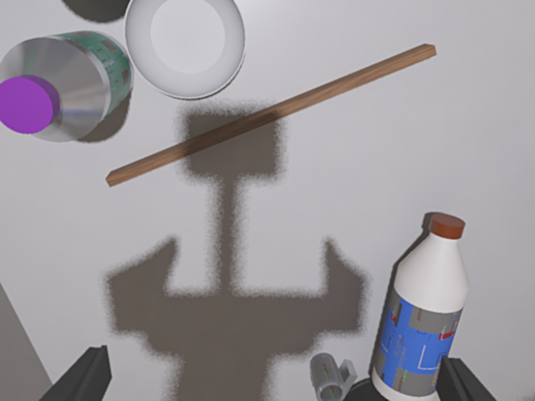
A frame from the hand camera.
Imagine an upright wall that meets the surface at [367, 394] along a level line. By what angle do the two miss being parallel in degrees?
90°.
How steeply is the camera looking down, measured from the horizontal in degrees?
67°.
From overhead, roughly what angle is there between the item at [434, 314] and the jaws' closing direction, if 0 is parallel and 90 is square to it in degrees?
85°.
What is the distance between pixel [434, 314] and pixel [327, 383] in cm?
13.4cm.
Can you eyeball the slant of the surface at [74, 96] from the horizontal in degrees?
58°.
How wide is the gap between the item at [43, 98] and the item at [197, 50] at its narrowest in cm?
0.5cm.
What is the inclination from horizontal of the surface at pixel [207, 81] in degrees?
48°.
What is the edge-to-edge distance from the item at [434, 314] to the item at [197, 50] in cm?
22.4cm.
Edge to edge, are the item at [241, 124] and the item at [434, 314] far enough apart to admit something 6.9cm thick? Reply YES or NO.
YES.
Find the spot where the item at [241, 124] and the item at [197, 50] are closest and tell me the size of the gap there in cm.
3.3cm.
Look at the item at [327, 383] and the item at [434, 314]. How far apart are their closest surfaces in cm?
3.3cm.
